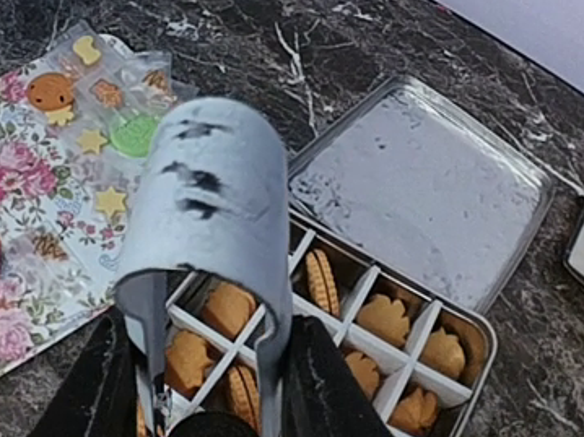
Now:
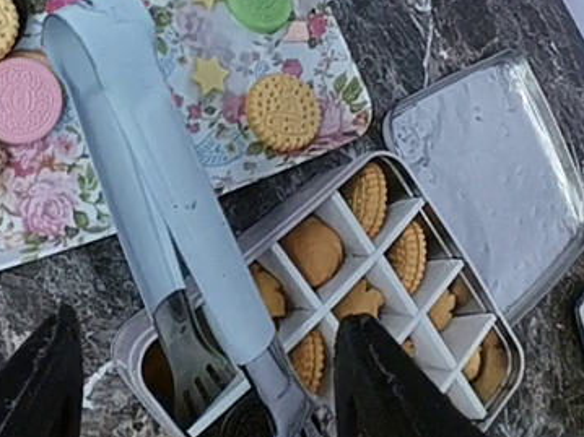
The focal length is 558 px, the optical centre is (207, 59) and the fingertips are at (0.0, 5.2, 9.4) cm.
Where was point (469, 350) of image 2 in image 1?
[419, 341]
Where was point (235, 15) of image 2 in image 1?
[120, 150]
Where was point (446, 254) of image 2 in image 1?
[366, 267]
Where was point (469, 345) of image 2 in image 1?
[418, 336]
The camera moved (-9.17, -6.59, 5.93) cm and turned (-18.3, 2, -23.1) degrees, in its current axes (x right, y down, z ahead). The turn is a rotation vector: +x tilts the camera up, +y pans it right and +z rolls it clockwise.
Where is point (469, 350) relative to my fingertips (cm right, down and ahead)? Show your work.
Same point in image 1: (419, 341)
Lens distortion: too large to triangulate
Depth by eye ≈ 26.5 cm
Right of the camera ≈ 15.0 cm
Down from the camera ≈ 16.6 cm
From the fingertips = (right, down, depth) - fingertips = (15.0, 16.6, 26.5) - (0.0, 5.2, 9.4) = (15.0, 11.4, 17.1) cm
Would the fingertips close on that exact spot? no
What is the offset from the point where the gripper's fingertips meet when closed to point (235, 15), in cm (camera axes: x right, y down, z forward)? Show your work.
Same point in image 1: (120, 150)
Lens distortion: small
Without the rotation = (120, 150) rotated by (18.3, -2, 23.1) degrees = (106, -71)
Parallax in x = 106 - 235 = -129 px
Pixels from centre = 106 - 207 = -101 px
Depth = (focal length × move right - pixels from centre × move ahead) / parallax = (558 × (-9.17) - (-101) × 5.93) / (-129) = (-5116.86 - (-598.93)) / (-129) = -4517.93 / (-129) = 35.0 cm
Right of the camera = (x - centre x) × depth / focal length = (235 - 207) × 35.0 / 558 = 1.8 cm
Down from the camera = (y - centre y) × depth / focal length = (15 - 59) × 35.0 / 558 = -2.8 cm
From the fingertips = (right, down, depth) - fingertips = (1.8, -2.8, 35.0) - (0.0, 5.2, 9.4) = (1.8, -8.0, 25.6) cm
Would the fingertips close on that exact spot? no
